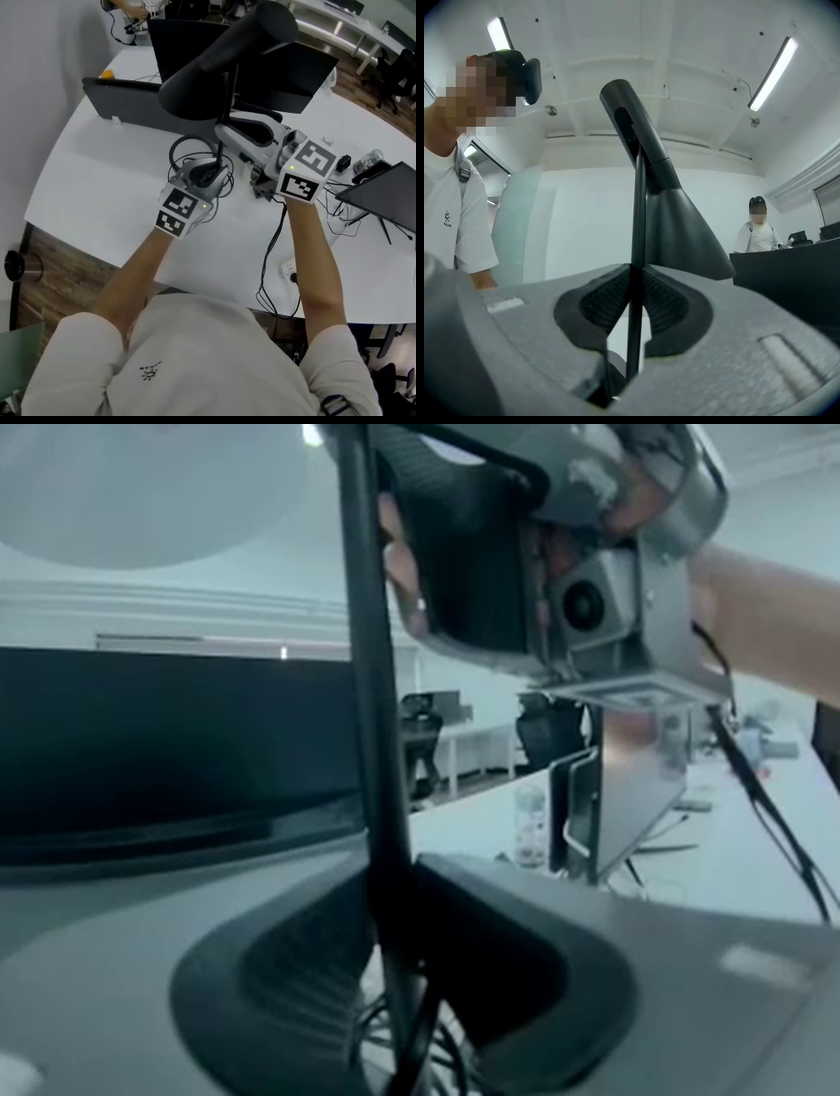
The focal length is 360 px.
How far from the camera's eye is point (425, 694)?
2.906 m

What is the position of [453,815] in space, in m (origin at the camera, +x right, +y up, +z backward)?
(0.111, -0.187, -1.212)

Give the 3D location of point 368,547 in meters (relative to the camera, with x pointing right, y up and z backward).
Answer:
(-0.014, 0.059, -0.087)

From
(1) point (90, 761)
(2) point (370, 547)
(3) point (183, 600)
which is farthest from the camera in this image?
(3) point (183, 600)

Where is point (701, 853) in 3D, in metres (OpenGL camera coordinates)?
(0.662, -0.244, -0.750)

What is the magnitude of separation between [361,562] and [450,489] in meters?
0.067

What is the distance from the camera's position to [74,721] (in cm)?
30.6

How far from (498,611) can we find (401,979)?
139 mm

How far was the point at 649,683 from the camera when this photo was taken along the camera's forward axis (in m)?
0.114

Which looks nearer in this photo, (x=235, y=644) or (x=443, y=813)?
(x=443, y=813)

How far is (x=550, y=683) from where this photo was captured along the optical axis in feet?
0.507

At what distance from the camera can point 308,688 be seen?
51.9 cm

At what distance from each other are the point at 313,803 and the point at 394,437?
1.726 ft

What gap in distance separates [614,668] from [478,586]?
2.38 inches

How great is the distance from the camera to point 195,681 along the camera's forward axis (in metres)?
0.399

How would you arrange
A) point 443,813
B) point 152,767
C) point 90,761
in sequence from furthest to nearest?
1. point 443,813
2. point 152,767
3. point 90,761

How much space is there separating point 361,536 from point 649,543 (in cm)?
10.0

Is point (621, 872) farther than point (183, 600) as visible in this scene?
No

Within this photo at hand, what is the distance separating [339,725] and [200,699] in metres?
0.225

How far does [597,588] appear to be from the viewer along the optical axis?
106 mm

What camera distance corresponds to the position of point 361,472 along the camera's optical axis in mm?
83

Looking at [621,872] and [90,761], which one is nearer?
[90,761]

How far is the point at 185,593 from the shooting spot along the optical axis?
2.223 meters
